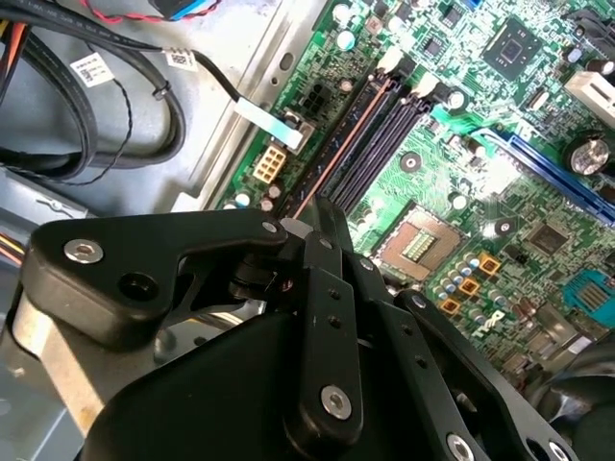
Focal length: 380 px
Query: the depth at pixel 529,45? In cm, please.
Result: Roughly 18.7 cm
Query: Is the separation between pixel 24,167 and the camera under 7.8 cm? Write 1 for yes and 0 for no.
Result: 0
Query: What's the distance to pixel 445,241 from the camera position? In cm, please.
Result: Roughly 23.3 cm
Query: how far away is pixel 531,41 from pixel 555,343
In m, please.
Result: Roughly 0.194 m
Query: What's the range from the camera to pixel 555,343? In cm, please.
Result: Roughly 25.6 cm
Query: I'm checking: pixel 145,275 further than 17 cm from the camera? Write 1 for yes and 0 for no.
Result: 0
